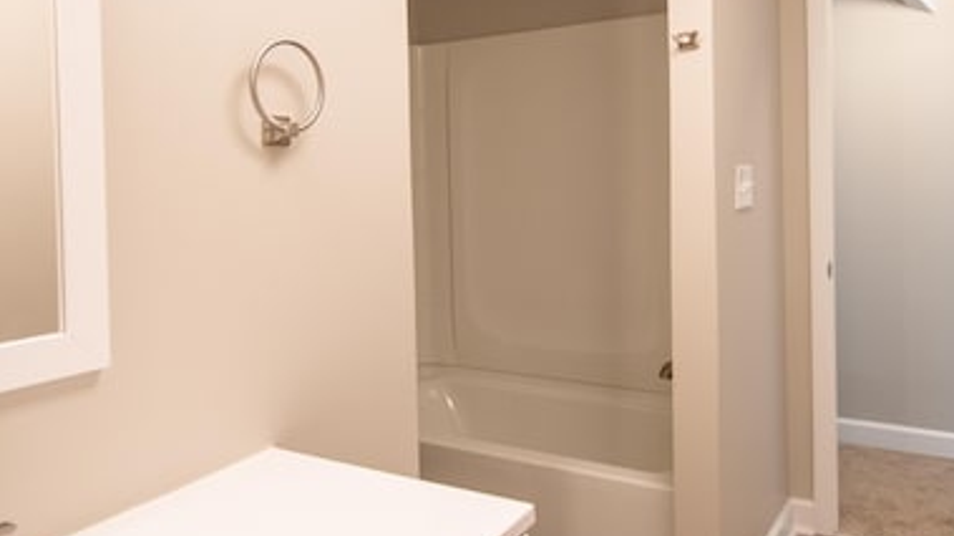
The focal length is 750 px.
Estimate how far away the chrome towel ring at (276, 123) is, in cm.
123.6
